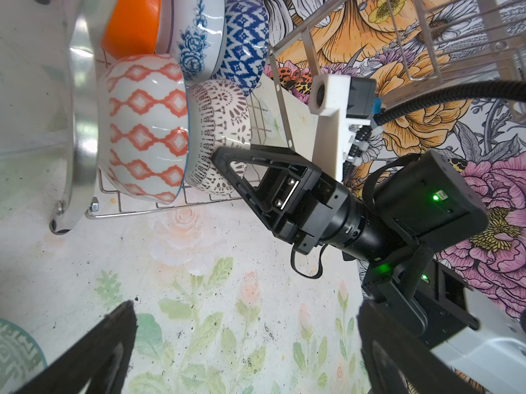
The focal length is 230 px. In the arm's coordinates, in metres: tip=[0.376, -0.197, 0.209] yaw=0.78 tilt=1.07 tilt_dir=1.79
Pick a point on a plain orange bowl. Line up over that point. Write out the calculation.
Plain orange bowl: pixel (132, 31)
Where the gripper would land: (106, 297)
Error right in the picture ~ -0.051 m (measured in the arm's xy plane; from this camera angle, the point appears right of the landing spot)
Error up in the picture ~ 0.189 m
Picture right, in the arm's axes = (cos(yaw), sin(yaw)) = (cos(0.78), sin(0.78)) = (0.711, 0.703)
Picture up, in the arm's axes = (-sin(yaw), cos(yaw)) = (-0.703, 0.711)
Move = error right * picture right + error up * picture up = -0.051 * (0.711, 0.703) + 0.189 * (-0.703, 0.711) = (-0.169, 0.099) m
Goal = tip + move = (0.376, -0.197) + (-0.169, 0.099) = (0.207, -0.098) m
Length of the move = sqrt((-0.169)**2 + 0.099**2) = 0.196 m
Lined up before moving (within 0.02 m)? 0.196 >= 0.02, so no
